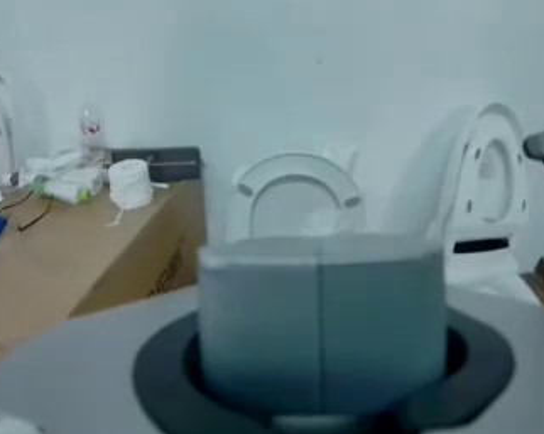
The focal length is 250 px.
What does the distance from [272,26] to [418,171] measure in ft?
2.52

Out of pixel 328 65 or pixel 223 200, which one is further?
pixel 223 200

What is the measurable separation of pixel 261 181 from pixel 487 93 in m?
0.92

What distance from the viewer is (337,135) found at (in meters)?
0.85

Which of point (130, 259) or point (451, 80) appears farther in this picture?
point (451, 80)

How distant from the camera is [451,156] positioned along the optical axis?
0.73 meters

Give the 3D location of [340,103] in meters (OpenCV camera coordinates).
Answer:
(0.230, -0.383, 0.787)

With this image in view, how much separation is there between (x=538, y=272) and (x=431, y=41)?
161.4 cm

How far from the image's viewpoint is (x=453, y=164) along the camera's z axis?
718 millimetres

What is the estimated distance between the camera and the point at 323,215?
668 millimetres

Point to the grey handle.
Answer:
[321, 309]

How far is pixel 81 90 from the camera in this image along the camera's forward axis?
86.2cm

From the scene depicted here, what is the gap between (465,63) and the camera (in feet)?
2.11

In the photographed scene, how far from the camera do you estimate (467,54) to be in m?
0.63

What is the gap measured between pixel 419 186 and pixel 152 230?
0.95 meters

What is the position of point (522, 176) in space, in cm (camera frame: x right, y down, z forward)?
(93.7, -9.6, 68.6)

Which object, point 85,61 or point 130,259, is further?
point 85,61

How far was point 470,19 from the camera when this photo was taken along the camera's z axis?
553mm
